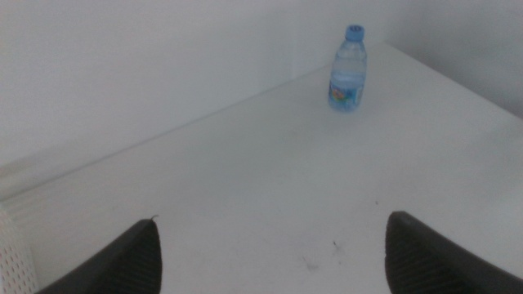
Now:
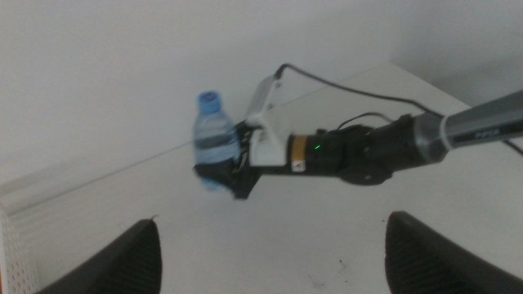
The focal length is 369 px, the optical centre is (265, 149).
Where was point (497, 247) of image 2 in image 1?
[489, 229]
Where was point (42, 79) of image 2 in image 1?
[30, 62]
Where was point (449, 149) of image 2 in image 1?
moved
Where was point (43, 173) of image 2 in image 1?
[35, 157]
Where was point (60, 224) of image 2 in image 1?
[53, 208]
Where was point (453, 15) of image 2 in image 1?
out of view
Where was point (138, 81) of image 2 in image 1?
[129, 63]
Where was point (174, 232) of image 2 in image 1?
[168, 216]
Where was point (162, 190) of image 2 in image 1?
[156, 174]
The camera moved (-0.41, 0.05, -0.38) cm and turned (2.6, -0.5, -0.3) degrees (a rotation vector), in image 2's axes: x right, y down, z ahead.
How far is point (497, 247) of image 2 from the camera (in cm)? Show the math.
In image 1: (489, 229)
Lens distortion: small
Without the rotation = (489, 229) rotated by (-2.6, 0.5, 0.3) degrees = (495, 248)
Disparity in x = 495 - 497 = -2 px, too small to triangulate
Estimated depth ~ 53.2 cm
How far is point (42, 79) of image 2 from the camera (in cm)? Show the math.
In image 1: (30, 62)
Lens distortion: small
Without the rotation = (30, 62) rotated by (-2.6, 0.5, 0.3) degrees = (37, 79)
Disparity in x = 37 - 42 = -5 px, too small to triangulate
Estimated depth ~ 51.4 cm
